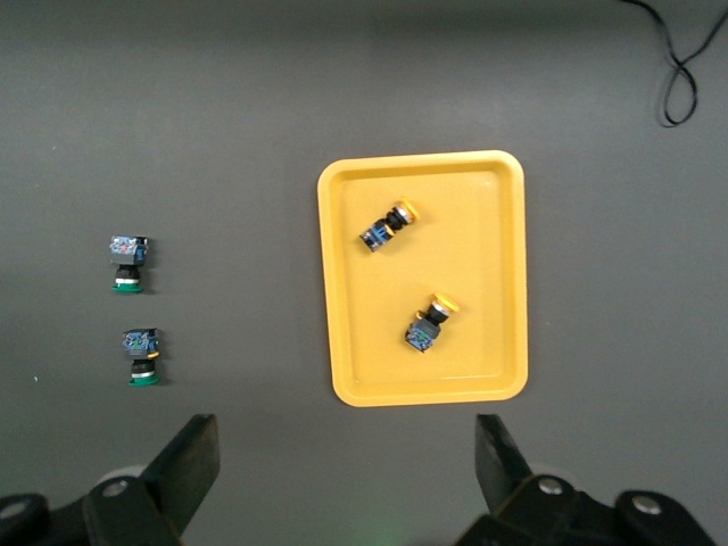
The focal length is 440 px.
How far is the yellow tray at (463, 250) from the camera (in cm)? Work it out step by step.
True size ≈ 33.2 cm
Edges: (419, 154), (432, 402)
Size in the image = √((432 − 419)² + (402 − 154)²) = 248 px
Depth = focal length × true size / size in the image = 440 × 33.2 / 248 = 58.9 cm
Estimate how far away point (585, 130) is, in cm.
58.0
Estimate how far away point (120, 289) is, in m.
0.609
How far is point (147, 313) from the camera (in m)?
0.636
